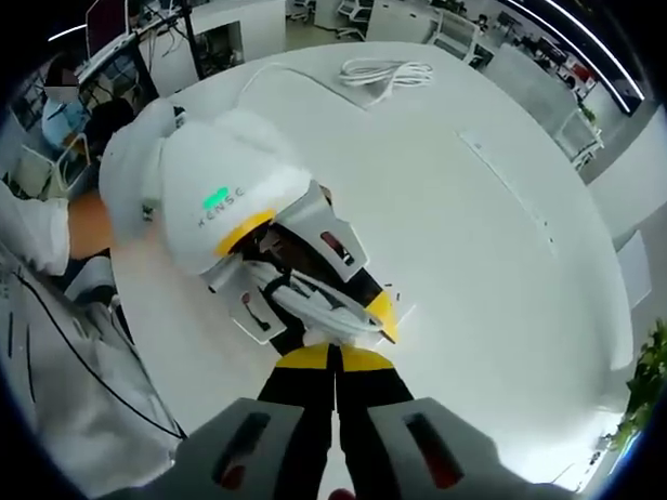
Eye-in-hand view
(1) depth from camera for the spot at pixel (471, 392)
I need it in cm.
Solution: About 19 cm.
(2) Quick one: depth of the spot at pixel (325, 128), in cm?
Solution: It's roughly 30 cm from the lens.
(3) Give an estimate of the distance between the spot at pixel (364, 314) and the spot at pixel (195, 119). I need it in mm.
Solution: It comes to 401 mm.
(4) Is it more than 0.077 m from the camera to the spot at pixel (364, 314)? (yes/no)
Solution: yes
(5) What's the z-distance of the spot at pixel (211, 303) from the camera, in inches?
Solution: The spot at pixel (211, 303) sits about 8 in away.
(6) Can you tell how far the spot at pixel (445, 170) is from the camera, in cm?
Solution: About 29 cm.
